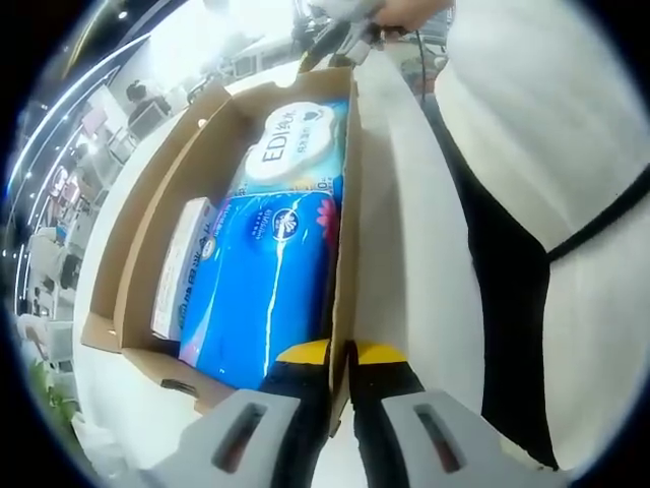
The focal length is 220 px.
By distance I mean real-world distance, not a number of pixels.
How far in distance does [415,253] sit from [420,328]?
6.1 cm

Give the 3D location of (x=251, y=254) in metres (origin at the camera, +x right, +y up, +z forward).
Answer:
(-0.051, -0.004, 0.122)

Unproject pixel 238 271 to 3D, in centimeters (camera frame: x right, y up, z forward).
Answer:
(-5.9, -1.4, 11.9)

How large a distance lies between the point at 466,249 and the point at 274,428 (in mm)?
181

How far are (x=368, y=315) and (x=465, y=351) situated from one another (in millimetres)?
84

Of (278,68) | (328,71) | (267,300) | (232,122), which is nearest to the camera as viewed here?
(267,300)

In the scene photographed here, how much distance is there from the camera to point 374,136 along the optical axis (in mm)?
235

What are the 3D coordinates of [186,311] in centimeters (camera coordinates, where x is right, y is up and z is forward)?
(-10.8, -4.5, 12.2)

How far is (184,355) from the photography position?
4.16 inches

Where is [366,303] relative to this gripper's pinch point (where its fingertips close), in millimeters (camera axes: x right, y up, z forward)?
(25, 8, 35)

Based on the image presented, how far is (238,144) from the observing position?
215 mm

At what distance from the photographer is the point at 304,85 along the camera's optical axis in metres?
0.186

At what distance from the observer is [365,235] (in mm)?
183

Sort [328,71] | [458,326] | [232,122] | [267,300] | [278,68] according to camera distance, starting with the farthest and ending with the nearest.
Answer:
[278,68] → [232,122] → [328,71] → [458,326] → [267,300]

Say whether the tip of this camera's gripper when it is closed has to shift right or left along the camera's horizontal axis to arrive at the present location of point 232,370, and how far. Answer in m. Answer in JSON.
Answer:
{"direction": "left", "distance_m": 0.056}

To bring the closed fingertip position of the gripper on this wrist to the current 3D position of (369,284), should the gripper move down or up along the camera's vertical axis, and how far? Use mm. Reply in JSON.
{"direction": "up", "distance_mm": 22}

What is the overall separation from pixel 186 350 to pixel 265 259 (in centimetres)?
8.7

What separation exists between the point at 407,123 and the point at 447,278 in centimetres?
20.6

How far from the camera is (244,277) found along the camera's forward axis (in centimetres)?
11.7

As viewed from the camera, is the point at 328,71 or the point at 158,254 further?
the point at 328,71

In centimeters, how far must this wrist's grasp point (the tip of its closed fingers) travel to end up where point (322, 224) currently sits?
6.5

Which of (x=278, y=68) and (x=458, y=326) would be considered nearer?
(x=458, y=326)

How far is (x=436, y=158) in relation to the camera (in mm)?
206

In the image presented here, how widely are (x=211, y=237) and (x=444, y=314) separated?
182mm

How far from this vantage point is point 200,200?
149 mm

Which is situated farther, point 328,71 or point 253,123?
point 253,123

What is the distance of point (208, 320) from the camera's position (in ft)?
0.364
